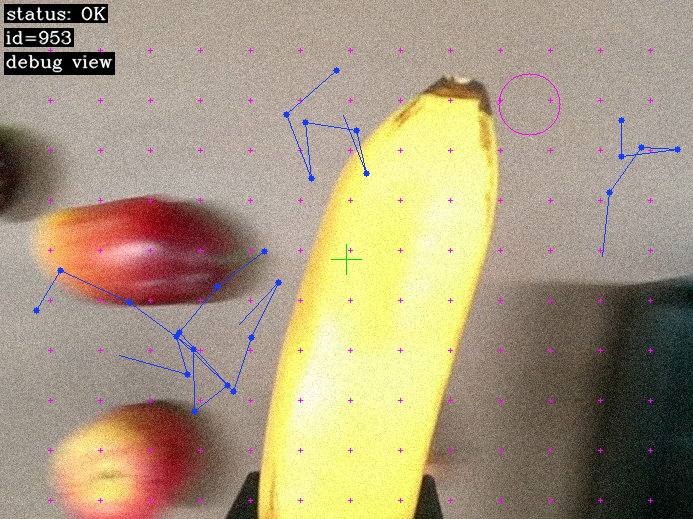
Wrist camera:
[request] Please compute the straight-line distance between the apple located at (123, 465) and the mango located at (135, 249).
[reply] The actual distance between the apple located at (123, 465) and the mango located at (135, 249) is close to 12.4 centimetres.
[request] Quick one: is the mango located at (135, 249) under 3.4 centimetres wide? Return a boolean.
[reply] False
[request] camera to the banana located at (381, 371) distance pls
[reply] The banana located at (381, 371) is at a depth of 12.1 centimetres.
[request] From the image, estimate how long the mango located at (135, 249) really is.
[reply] Measured along its longest side, the mango located at (135, 249) is about 12.1 centimetres.
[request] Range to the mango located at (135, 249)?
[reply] The depth of the mango located at (135, 249) is 34.0 centimetres.
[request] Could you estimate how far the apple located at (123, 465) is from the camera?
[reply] Seen from the camera, the apple located at (123, 465) lies at a depth of 34.6 centimetres.
